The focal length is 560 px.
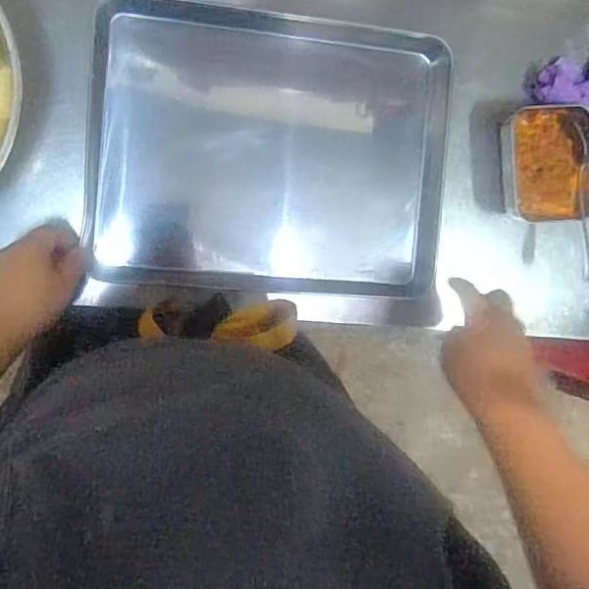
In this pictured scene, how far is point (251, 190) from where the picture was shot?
809mm

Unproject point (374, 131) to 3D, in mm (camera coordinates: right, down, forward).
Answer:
(98, -209, 703)

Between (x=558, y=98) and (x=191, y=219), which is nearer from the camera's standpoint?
(x=558, y=98)

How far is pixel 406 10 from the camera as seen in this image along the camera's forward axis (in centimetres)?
66.4

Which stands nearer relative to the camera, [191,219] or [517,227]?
[517,227]

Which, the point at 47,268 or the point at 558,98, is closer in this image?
the point at 47,268

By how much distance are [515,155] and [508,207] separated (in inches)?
2.41

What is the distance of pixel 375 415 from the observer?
157.5 cm

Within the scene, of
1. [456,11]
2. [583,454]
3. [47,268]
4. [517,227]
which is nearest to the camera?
[47,268]

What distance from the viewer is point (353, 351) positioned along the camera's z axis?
4.857 feet

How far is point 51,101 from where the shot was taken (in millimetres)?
572

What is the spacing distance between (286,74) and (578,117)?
0.351 meters

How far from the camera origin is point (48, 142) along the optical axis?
22.94 inches

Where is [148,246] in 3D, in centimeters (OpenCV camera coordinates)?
(-22.6, -7.6, 83.9)

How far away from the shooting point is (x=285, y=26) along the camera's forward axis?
0.681 m

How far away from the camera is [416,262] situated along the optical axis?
27.37 inches

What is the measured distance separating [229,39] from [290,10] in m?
0.086

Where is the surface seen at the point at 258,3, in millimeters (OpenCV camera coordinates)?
(-47, -371, 678)

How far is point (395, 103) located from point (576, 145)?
212 mm

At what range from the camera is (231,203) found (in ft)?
2.695

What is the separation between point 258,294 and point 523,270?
1.099 feet

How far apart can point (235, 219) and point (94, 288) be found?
28.1 cm

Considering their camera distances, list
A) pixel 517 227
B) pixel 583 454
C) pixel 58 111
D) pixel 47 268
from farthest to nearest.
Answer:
pixel 583 454, pixel 517 227, pixel 58 111, pixel 47 268
